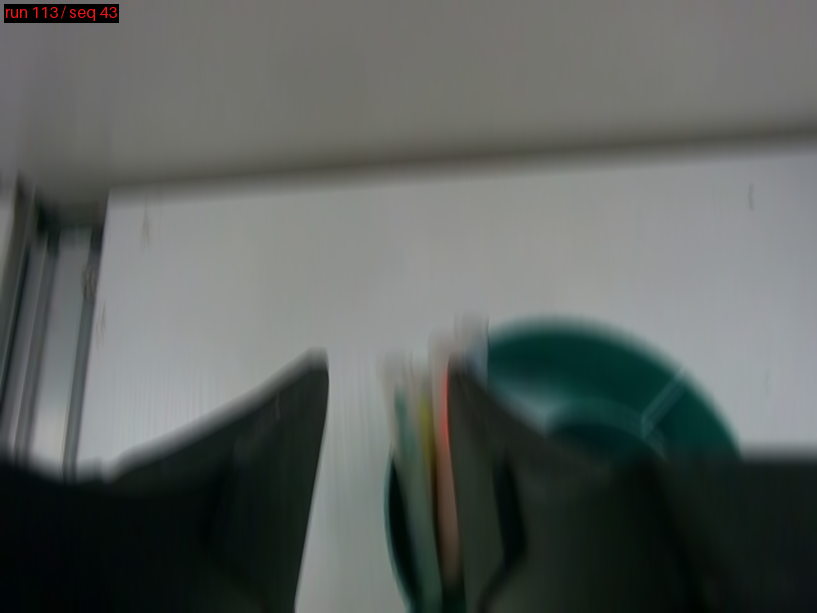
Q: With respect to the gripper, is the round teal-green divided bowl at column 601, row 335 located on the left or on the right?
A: right
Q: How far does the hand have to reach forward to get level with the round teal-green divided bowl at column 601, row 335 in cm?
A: 5.2 cm
